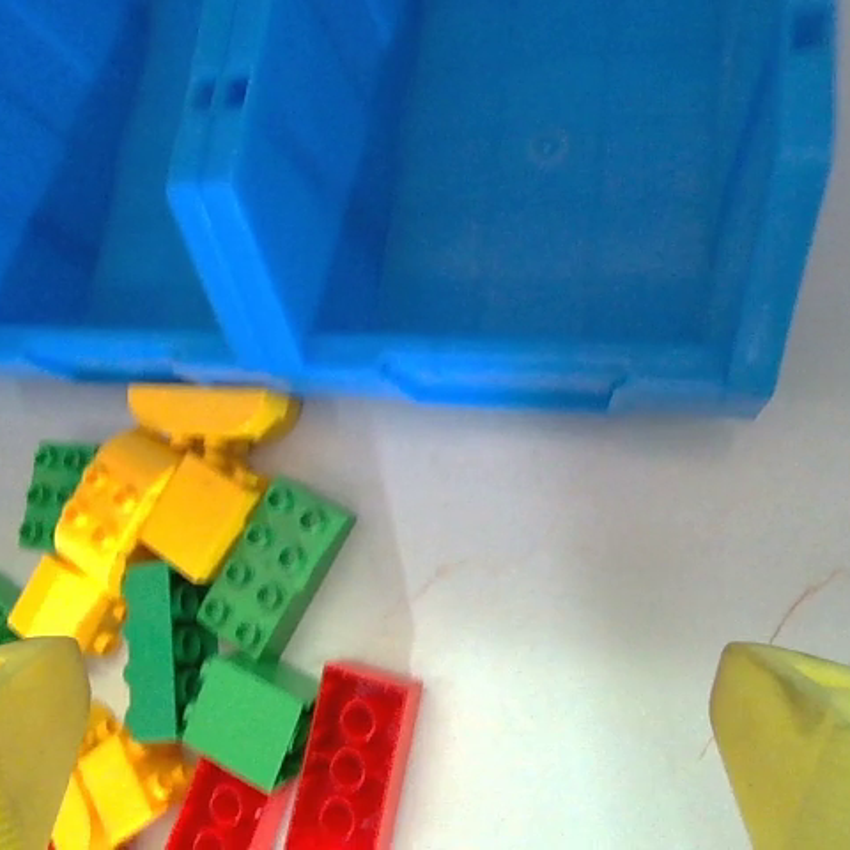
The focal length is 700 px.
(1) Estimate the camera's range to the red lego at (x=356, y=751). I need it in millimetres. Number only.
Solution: 235
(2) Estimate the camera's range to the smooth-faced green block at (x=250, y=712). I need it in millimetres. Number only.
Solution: 237
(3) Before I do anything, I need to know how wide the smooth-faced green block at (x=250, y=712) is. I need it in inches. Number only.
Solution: 1.6
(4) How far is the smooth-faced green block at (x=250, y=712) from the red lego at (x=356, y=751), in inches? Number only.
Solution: 1.5
